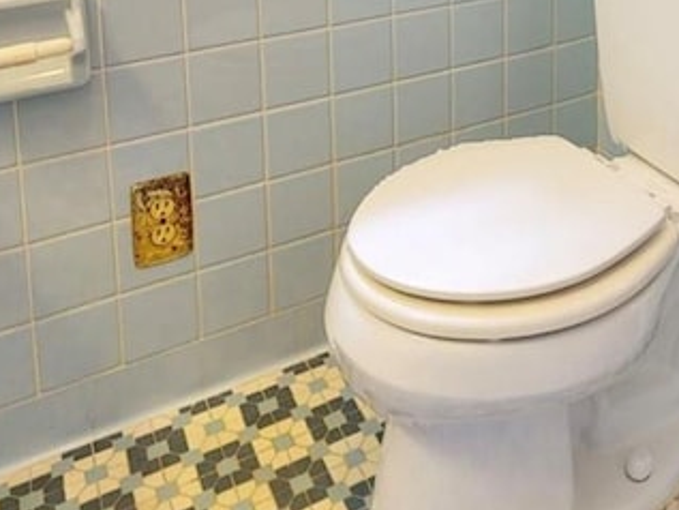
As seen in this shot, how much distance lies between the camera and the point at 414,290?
1.25 m

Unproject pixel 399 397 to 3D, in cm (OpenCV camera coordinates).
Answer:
(7, 16, 127)

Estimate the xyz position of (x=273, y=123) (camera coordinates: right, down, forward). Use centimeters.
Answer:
(-10, -21, 175)

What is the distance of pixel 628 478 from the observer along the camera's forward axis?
158 cm

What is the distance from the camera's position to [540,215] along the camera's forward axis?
1368 millimetres

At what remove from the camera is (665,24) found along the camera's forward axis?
59.6 inches

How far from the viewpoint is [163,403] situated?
1816 millimetres

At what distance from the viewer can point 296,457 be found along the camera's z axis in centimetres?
172

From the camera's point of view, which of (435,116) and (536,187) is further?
(435,116)

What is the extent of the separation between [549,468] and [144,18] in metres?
0.83

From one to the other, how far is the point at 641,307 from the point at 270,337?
2.47ft

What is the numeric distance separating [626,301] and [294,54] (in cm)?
70

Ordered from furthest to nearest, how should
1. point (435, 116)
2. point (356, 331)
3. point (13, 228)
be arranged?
point (435, 116)
point (13, 228)
point (356, 331)

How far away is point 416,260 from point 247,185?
54cm

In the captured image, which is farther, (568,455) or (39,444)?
(39,444)

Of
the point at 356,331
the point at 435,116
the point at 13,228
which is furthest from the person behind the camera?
the point at 435,116

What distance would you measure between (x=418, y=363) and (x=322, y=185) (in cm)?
65

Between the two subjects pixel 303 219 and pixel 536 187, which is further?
pixel 303 219

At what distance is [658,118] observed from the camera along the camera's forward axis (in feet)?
5.13

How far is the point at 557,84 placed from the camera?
6.65ft

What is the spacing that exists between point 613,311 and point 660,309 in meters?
0.11

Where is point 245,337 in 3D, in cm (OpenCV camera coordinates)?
(-16, 14, 187)

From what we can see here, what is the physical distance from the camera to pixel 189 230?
174 cm
